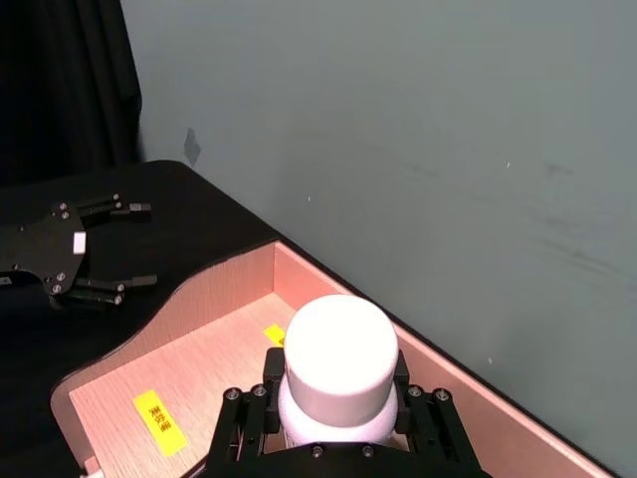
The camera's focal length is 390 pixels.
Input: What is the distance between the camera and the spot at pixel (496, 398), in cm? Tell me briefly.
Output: The spot at pixel (496, 398) is at a depth of 22 centimetres.
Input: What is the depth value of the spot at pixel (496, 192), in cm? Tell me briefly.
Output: The spot at pixel (496, 192) sits 35 centimetres from the camera.
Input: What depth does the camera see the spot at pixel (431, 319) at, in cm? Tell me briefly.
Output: The depth of the spot at pixel (431, 319) is 45 centimetres.
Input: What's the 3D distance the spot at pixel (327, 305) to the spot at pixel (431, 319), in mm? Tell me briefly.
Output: From the spot at pixel (327, 305) to the spot at pixel (431, 319) it is 346 millimetres.
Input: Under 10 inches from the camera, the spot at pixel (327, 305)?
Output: Yep
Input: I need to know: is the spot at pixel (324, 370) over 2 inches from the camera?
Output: Yep
